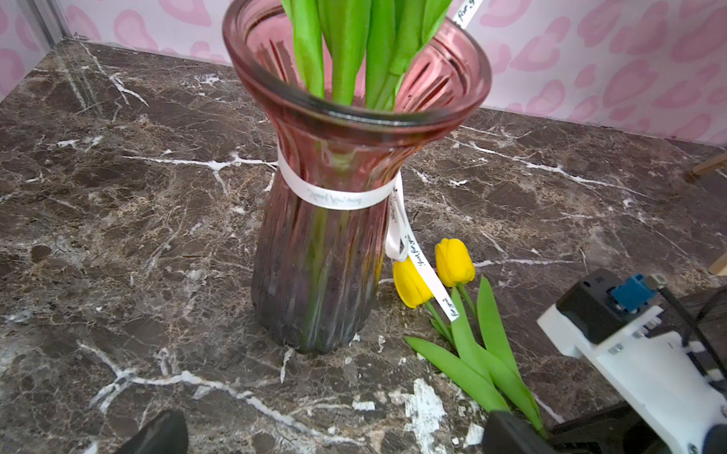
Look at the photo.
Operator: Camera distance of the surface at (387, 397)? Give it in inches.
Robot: roughly 10.0 inches
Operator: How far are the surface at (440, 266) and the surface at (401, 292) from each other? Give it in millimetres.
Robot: roughly 50 millimetres
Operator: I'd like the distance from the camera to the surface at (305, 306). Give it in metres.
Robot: roughly 0.198 metres
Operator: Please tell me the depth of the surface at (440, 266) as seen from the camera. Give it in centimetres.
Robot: roughly 32.2 centimetres
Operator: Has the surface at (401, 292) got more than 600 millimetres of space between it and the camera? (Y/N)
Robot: N
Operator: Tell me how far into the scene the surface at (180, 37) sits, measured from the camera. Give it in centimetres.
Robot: roughly 45.6 centimetres
